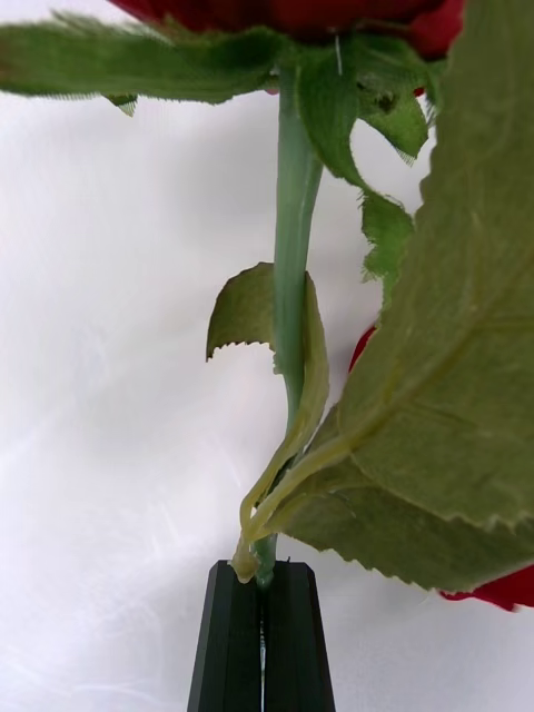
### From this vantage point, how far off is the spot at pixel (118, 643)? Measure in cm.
It's roughly 13.7 centimetres from the lens.

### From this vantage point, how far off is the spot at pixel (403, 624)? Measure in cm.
It's roughly 15.2 centimetres from the lens.

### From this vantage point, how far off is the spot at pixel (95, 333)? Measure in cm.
It's roughly 12.4 centimetres from the lens.

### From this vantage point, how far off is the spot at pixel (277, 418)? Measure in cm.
It's roughly 13.5 centimetres from the lens.

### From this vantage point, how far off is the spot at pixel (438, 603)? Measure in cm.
It's roughly 15.4 centimetres from the lens.

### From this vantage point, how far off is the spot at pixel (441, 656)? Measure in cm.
It's roughly 15.7 centimetres from the lens.

